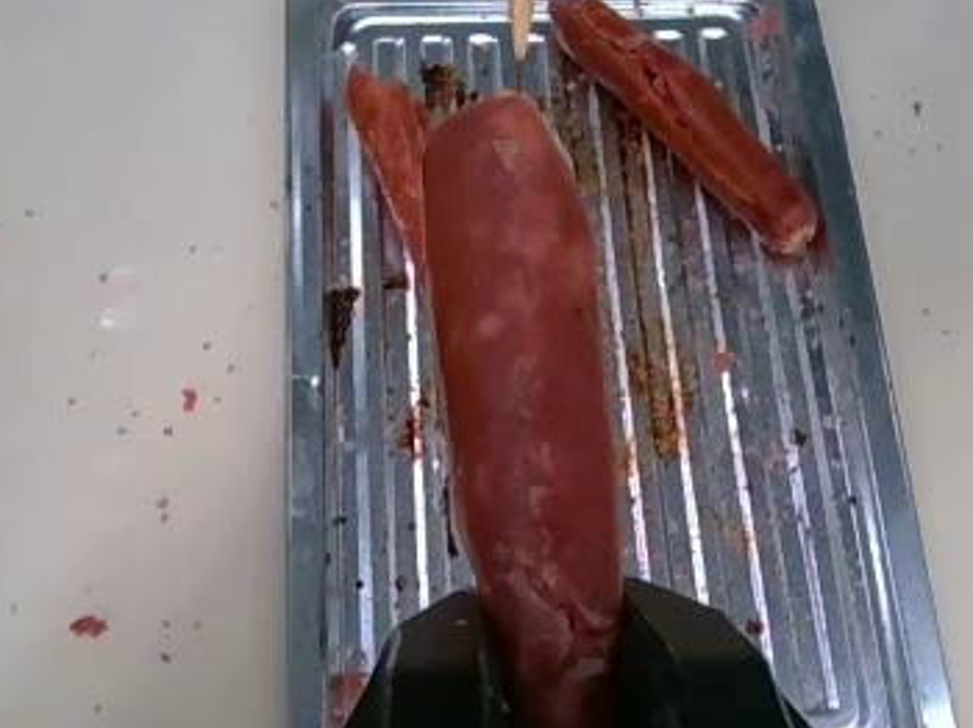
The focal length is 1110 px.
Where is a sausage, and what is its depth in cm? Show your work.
Location: (671, 98)
Opposite edges: (661, 140), (713, 86)
Span in pixels = √((713 − 661)² + (140 − 86)²) = 75 px
Real span ≈ 1.8 cm
Distance from the camera = focal length × real span / span in pixels = 1110 × 1.8 / 75 = 26.6 cm
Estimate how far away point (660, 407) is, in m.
0.253
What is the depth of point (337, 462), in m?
0.246
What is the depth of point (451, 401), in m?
0.091
